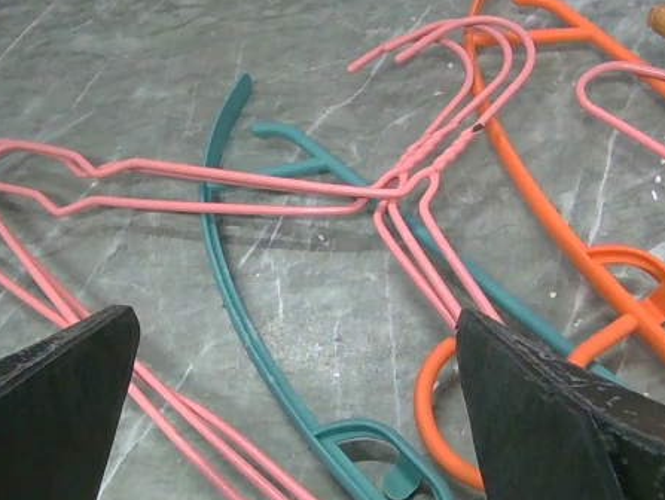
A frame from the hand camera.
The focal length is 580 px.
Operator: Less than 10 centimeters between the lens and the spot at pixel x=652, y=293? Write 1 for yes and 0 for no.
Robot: 0
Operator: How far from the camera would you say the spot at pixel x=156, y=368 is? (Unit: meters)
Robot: About 0.247 meters from the camera.
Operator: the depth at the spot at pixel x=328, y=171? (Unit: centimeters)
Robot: That's 28.3 centimeters.
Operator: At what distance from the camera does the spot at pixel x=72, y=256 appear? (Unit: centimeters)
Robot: 28.1 centimeters or so.
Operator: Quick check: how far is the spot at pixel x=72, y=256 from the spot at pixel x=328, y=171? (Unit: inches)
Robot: The distance is about 5.2 inches.
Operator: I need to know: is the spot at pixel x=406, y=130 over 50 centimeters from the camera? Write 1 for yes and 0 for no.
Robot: 0
